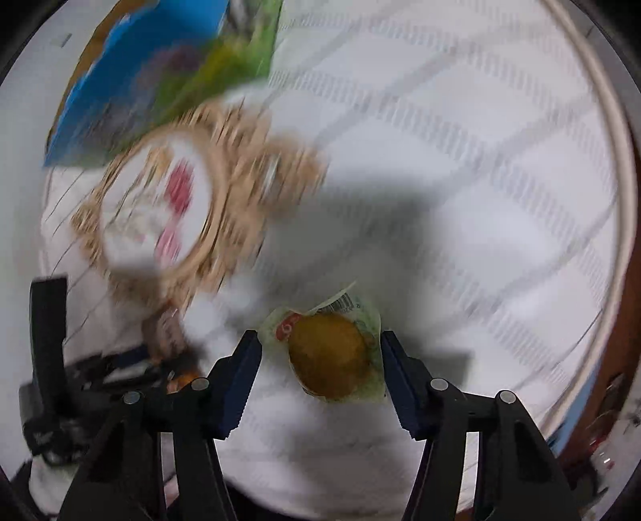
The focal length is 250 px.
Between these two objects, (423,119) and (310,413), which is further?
(310,413)

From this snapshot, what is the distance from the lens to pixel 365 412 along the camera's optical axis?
0.142 metres

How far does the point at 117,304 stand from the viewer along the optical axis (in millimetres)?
243

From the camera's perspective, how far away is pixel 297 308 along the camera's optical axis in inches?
6.14

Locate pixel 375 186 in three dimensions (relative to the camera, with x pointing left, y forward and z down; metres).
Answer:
(-0.029, 0.123, -0.043)

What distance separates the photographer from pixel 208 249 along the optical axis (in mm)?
191

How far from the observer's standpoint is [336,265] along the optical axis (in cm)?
14.0

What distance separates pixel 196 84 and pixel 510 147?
219 mm

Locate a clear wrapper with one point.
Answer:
[332, 356]

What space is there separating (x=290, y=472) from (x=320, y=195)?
24.1 cm

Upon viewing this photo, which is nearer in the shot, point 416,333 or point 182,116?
point 416,333

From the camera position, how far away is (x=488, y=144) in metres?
0.091

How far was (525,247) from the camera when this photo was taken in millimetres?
90

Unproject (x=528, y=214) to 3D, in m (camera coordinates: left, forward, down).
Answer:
(-0.102, 0.087, -0.027)

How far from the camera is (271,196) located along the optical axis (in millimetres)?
154

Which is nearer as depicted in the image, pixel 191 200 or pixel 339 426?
pixel 339 426

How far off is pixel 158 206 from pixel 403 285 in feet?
0.779

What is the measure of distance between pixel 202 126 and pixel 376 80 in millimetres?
152
